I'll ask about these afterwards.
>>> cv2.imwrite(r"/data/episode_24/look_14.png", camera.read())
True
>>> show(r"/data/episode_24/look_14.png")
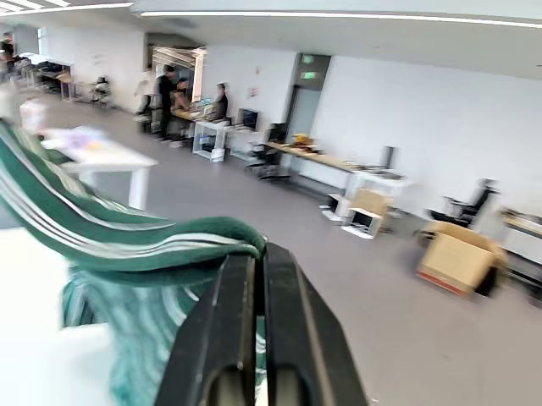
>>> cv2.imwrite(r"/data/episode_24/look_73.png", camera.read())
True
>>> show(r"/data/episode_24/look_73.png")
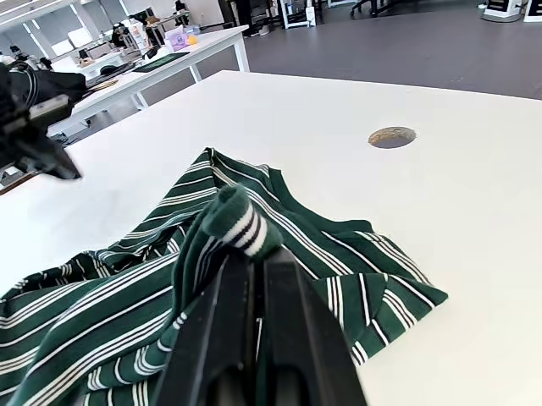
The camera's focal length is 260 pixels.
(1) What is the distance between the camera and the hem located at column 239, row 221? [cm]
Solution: 8.0 cm
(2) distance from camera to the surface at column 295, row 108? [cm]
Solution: 44.7 cm
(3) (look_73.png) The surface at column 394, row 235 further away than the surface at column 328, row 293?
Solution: yes
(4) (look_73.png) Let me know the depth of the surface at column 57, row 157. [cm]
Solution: 26.4 cm
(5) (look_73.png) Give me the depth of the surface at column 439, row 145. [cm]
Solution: 27.7 cm
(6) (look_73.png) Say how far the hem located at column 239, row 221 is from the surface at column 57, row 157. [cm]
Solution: 28.6 cm
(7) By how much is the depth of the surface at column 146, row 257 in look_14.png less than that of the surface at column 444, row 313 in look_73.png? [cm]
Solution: 5.8 cm
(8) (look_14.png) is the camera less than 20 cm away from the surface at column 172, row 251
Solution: yes
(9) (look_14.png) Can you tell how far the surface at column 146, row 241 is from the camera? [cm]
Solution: 11.3 cm
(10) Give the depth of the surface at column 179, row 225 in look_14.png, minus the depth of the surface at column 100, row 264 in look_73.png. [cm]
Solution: -15.2 cm
